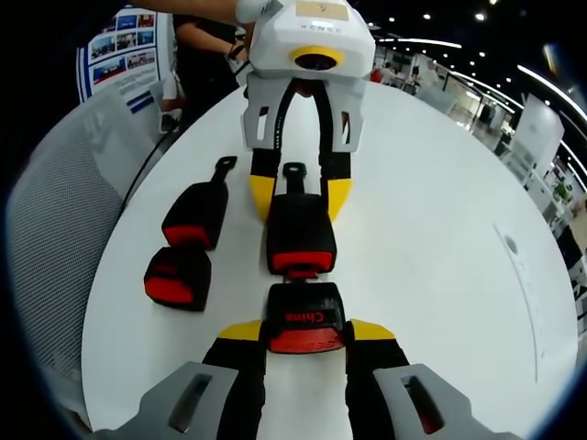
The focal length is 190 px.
**Question:** The spot at <182, 87> and the spot at <318, 261>: which is further from the camera?
**Answer:** The spot at <182, 87>.

**Question:** What is the true 3D distance from the spot at <274, 342> to the spot at <180, 144>?
**Answer:** 38.5 cm.

**Question:** Give the depth of the spot at <274, 342> relative to the camera.
**Answer:** 10.0 cm.

**Question:** Which of these two is further from the camera: the spot at <376, 133>, the spot at <382, 225>?
**Answer:** The spot at <376, 133>.

**Question:** Tell me if the spot at <180, 144> is farther away than the spot at <139, 163>. (yes/no)
**Answer:** Yes.

**Question:** how far the spot at <382, 225> from the spot at <318, 261>
**Answer:** 9.5 cm.

